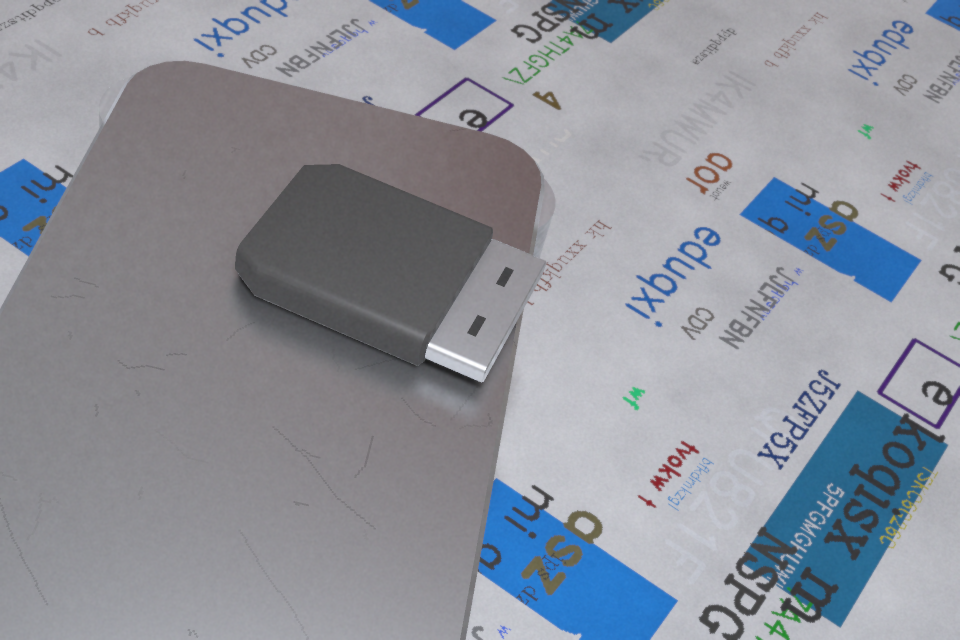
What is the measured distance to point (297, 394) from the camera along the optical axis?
253 millimetres

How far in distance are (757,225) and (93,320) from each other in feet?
1.21

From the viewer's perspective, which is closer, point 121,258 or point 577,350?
point 121,258

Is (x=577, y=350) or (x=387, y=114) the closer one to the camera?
(x=387, y=114)

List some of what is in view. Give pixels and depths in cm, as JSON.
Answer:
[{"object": "plug", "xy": [388, 269], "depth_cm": 26.7}]

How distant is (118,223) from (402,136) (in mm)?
67

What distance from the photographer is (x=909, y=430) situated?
1.675 feet

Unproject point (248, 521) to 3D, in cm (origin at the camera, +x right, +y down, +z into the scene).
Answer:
(-3.8, 3.3, 23.3)

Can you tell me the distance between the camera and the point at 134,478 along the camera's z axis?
0.770 ft

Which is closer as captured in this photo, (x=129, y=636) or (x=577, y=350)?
(x=129, y=636)

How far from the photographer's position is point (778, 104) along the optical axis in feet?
2.08

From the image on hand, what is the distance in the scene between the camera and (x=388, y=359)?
263mm

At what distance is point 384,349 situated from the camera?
26.2cm

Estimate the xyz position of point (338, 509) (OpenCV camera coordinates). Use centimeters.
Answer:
(-2.4, 3.2, 23.8)

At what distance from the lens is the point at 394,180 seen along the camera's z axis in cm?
29.8

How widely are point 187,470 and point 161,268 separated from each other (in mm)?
48

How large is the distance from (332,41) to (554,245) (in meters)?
0.14

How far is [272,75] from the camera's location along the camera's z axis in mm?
580
